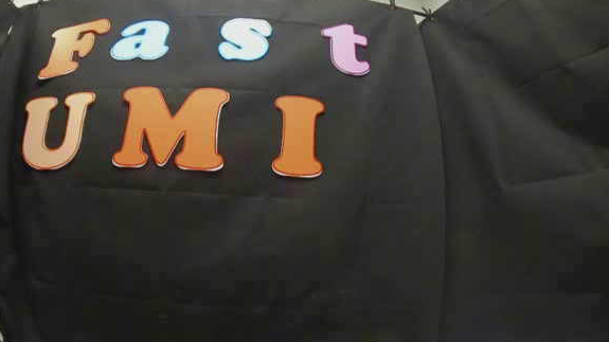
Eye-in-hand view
### Camera-to-spot at pixel (476, 153) range? A rough figure will do. Answer in a sentence.
The spot at pixel (476, 153) sits about 1.21 meters away.

### Camera-to-spot at pixel (530, 75) range? A rough figure will do. Answer in a sentence.
The spot at pixel (530, 75) sits about 0.99 meters away.

### Camera-to-spot at pixel (351, 6) range? A rough figure will do. Answer in a sentence.
The spot at pixel (351, 6) sits about 1.45 meters away.

### Camera-to-spot at pixel (166, 122) range? A rough figure will do. Answer in a sentence.
The spot at pixel (166, 122) sits about 1.13 meters away.

